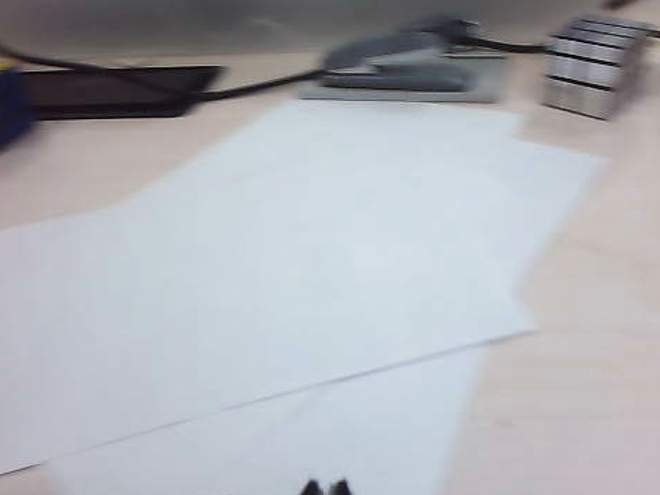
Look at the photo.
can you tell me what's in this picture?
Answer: a blurry view of overlapping sheets of white paper on a light surface, with a black cable, a grey object, a flat black item and a silvery striped block along the back.
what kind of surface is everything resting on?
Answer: it's a pale, light wood-coloured tabletop.
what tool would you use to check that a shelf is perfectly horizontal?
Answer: a spirit level
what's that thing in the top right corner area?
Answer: a silvery block with dark stripes
How much distance separates the camera from the point seen at <397, 55>? No need to be exact.
Answer: Around 539 millimetres.
